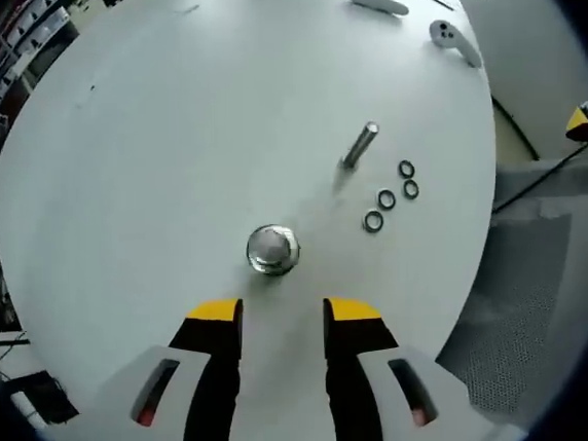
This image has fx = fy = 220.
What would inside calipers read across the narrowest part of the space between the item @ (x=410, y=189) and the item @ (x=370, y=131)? 2.0 in.
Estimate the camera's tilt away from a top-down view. 10°.
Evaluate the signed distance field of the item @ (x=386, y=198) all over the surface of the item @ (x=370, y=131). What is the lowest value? 1.2 in.
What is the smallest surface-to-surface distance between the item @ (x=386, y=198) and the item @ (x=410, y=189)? 0.5 in.
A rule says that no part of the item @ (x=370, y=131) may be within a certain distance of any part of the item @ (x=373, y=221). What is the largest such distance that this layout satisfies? 1.5 in.
